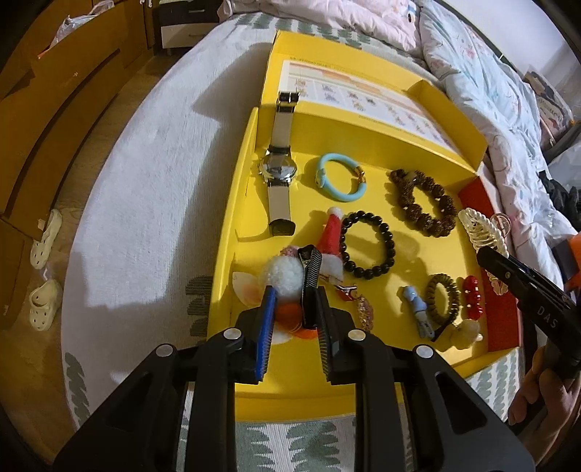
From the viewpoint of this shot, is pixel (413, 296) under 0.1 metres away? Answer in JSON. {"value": false}
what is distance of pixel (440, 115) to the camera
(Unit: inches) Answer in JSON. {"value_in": 12}
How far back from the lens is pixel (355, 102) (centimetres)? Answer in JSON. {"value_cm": 24}
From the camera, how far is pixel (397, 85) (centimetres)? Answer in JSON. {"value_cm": 36}
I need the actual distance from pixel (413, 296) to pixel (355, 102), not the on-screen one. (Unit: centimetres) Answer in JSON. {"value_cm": 24}
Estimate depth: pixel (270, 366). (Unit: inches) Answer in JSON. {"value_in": 6}
